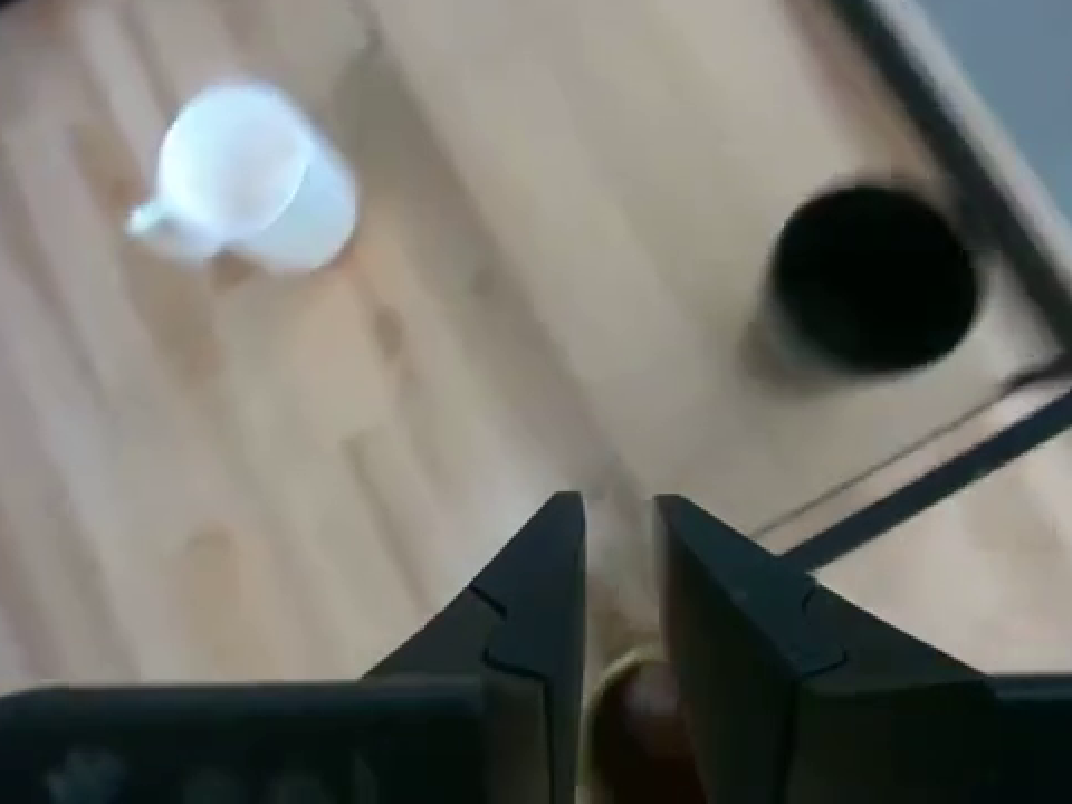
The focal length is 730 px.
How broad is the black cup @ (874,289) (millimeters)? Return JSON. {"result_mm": 73}
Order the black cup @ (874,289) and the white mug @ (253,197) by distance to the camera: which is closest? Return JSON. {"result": "black cup"}
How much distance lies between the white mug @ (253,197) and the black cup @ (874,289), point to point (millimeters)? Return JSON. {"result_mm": 326}
